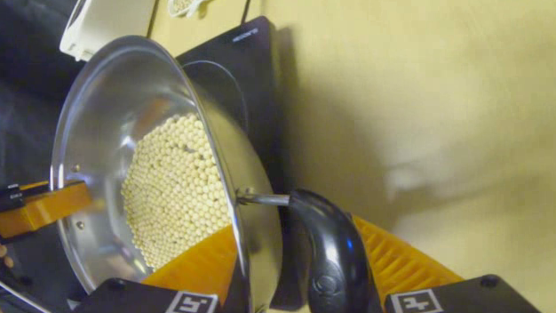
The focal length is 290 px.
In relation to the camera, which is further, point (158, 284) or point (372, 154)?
point (372, 154)

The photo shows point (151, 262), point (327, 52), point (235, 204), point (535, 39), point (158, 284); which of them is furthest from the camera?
point (327, 52)

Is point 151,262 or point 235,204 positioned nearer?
point 235,204

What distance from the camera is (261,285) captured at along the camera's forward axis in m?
0.121

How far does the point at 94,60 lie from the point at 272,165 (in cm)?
19.8

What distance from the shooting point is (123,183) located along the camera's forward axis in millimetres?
289

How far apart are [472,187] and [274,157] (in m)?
0.184

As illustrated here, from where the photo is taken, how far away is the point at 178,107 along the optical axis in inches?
9.32

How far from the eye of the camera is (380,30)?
0.860 feet

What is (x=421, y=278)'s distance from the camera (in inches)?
3.45

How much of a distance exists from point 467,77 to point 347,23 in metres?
0.152

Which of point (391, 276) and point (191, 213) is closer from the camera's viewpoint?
point (391, 276)

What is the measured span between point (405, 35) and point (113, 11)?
52.7cm

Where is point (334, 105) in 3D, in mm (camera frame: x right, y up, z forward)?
(59, 59, 287)

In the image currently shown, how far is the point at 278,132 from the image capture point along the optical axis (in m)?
0.262

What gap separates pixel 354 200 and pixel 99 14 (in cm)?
55.2

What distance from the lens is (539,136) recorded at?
174 mm

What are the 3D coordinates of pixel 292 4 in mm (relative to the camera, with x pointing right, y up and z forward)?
(17, 224, 326)

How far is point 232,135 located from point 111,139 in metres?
0.204

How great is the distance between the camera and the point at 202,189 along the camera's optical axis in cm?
22.2

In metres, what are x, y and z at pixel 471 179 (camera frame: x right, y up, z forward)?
(0.168, -0.031, 0.210)

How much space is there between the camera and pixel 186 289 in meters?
0.090

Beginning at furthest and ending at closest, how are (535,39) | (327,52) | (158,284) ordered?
1. (327,52)
2. (535,39)
3. (158,284)
